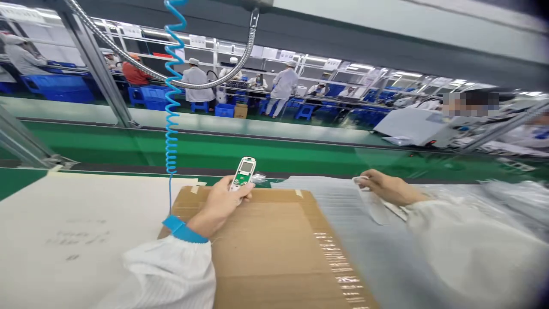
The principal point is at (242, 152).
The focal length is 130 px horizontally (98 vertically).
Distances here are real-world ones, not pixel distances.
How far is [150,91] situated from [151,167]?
3.431 meters

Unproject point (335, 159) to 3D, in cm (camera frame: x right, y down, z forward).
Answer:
(91.0, 9.0, 131.3)

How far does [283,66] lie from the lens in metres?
3.115

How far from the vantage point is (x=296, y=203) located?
1.147 ft

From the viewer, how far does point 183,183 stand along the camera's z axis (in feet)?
1.220

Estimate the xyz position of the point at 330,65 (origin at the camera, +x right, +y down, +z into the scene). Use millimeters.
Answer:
(2157, -2840, 3285)

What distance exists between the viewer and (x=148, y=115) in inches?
64.33

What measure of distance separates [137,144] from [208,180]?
630mm

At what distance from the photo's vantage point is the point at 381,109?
18.405 feet

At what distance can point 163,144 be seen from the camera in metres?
0.803

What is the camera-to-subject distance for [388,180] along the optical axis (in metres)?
0.308

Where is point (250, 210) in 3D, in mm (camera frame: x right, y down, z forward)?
(17, 176, 311)

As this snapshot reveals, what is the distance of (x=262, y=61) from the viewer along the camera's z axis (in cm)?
325.1

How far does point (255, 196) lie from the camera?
1.173ft
